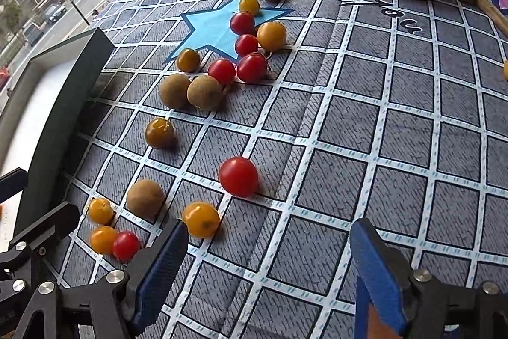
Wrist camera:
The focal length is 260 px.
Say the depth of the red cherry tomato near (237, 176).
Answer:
144 millimetres, roughly.
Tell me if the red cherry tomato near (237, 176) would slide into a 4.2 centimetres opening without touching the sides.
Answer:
yep
